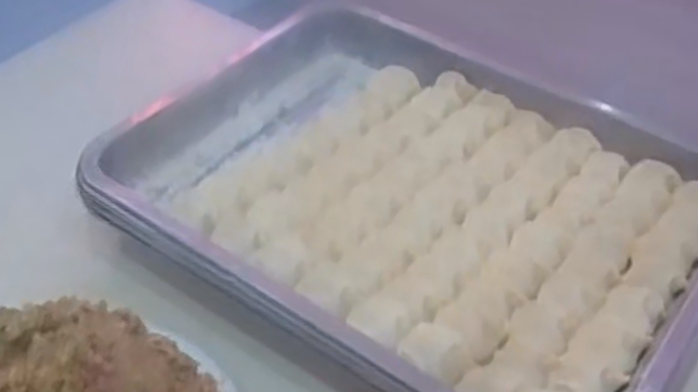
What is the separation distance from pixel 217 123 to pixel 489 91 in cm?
20.3

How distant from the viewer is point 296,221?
547 millimetres

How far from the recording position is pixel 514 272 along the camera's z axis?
51.8 centimetres

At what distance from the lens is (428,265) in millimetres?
525

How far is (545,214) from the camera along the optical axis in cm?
55.5

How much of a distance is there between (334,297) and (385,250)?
5.2cm

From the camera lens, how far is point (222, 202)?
0.555 m

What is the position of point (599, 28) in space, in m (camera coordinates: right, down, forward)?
(0.567, -0.378, 1.926)

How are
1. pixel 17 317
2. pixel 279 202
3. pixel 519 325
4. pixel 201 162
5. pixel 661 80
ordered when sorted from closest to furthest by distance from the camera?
1. pixel 17 317
2. pixel 519 325
3. pixel 279 202
4. pixel 201 162
5. pixel 661 80

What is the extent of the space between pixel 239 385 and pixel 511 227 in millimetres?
195

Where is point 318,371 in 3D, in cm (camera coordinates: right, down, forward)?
(-1.8, 10.5, 51.7)

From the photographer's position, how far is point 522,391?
1.484 feet

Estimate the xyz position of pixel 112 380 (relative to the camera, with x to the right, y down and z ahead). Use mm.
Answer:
(-119, 93, 439)

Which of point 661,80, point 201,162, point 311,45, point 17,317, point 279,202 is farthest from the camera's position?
point 661,80

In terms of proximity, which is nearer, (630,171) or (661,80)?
(630,171)

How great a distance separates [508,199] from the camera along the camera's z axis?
0.562 metres

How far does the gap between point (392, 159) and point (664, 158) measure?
18.5 cm

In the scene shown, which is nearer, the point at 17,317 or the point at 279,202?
the point at 17,317

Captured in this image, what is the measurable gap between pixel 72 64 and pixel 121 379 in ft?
1.478

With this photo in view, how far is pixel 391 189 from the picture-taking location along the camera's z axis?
56.4 centimetres

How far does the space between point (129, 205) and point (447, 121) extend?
233mm

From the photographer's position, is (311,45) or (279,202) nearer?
(279,202)

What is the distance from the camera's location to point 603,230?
1.791ft
